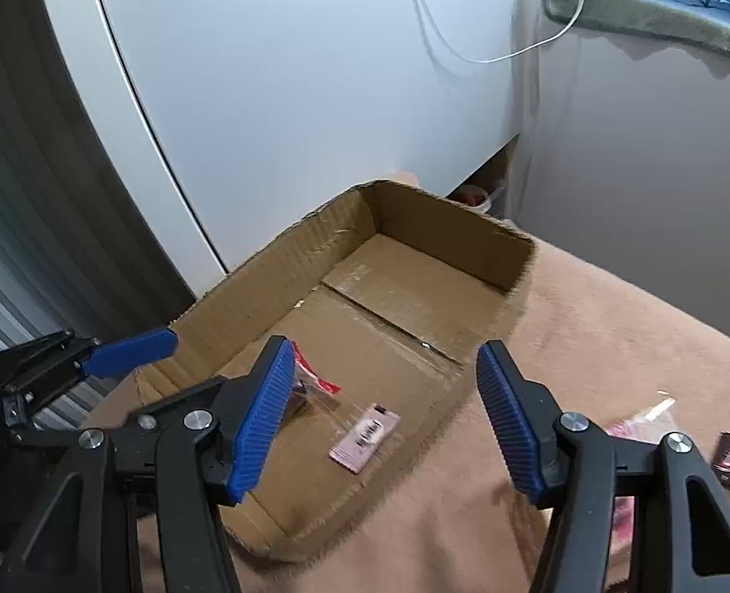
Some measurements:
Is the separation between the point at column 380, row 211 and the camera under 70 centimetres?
yep

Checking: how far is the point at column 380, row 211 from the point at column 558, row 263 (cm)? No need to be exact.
17 centimetres

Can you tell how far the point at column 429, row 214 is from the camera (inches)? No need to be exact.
12 inches

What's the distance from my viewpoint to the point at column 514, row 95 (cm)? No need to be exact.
60 centimetres

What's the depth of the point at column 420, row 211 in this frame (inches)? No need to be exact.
12 inches

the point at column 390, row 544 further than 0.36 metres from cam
nope

